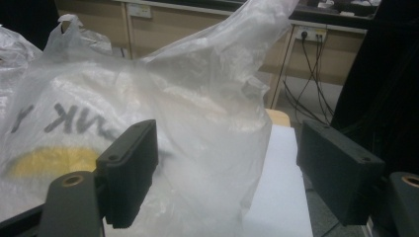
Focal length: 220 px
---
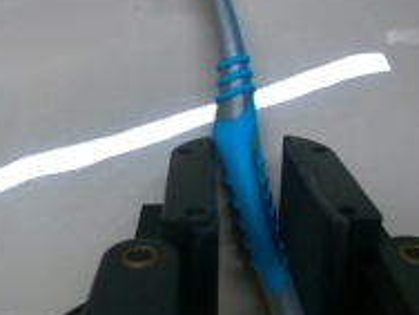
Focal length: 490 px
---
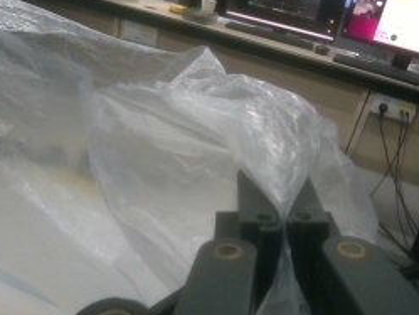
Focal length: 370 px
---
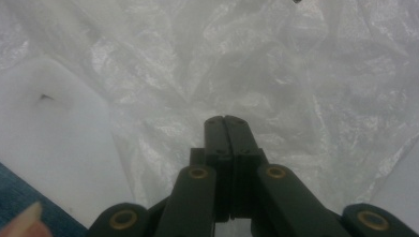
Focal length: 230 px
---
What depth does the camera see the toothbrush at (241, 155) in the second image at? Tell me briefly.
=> Looks like 96 mm.
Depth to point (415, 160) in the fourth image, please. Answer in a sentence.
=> It's roughly 125 mm from the lens.
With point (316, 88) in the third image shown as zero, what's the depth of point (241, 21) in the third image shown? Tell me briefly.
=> Around 411 mm deeper.
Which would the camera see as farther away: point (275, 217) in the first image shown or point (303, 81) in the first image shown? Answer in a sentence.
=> My answer is point (303, 81) in the first image shown.
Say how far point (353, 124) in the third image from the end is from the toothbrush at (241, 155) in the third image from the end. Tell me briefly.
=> Estimated: 36 mm.
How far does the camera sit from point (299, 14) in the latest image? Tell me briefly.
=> 152 mm or so.
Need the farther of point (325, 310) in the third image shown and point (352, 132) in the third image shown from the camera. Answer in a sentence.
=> Point (352, 132) in the third image shown is the farther one.
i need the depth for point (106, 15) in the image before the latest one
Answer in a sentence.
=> I'd say 1788 mm.
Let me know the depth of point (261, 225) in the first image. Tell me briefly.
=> Roughly 254 mm from the viewpoint.
